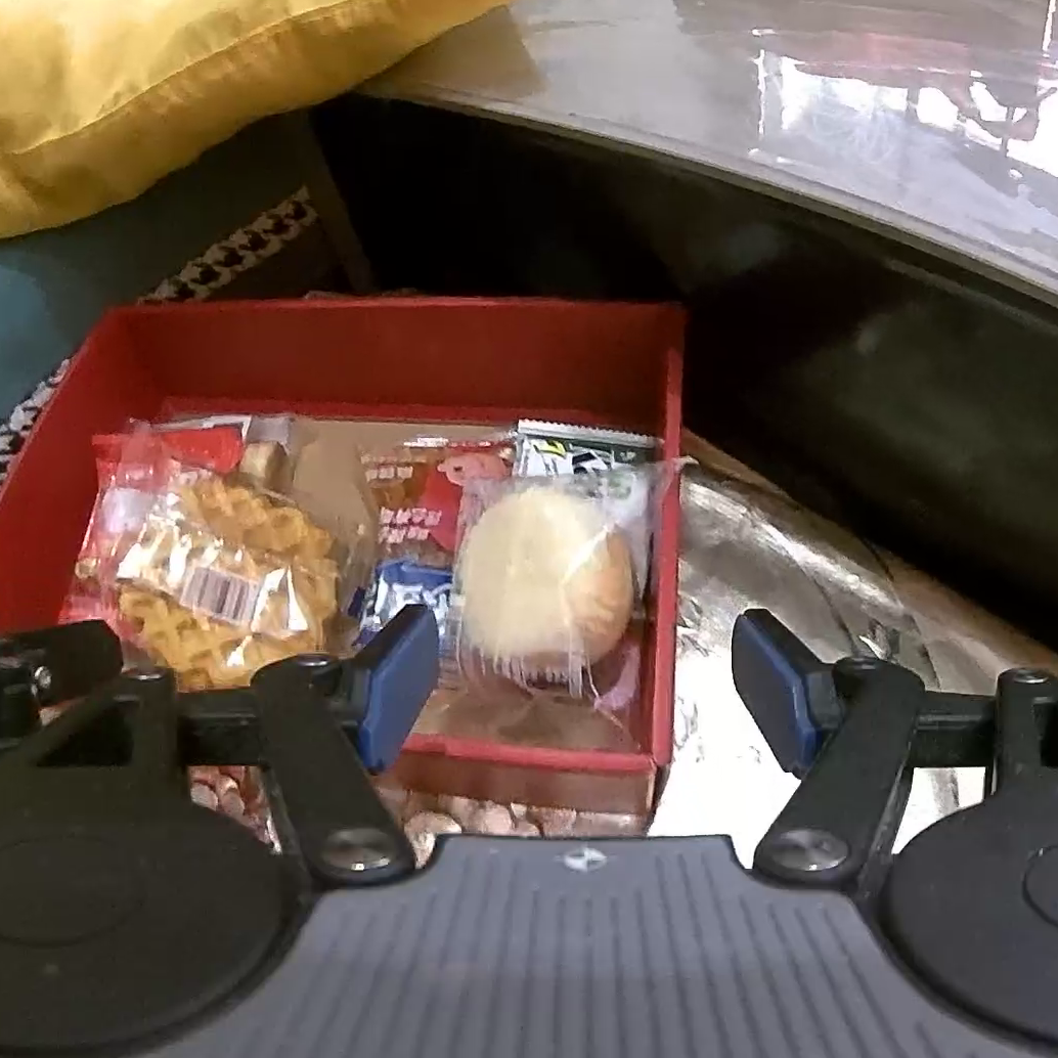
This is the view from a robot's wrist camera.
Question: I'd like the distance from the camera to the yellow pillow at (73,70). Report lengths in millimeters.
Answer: Its depth is about 238 mm.

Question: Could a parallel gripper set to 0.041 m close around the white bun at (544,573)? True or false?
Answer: false

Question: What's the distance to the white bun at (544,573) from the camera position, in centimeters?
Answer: That's 22.8 cm.

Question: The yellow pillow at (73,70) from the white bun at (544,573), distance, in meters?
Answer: Approximately 0.283 m.

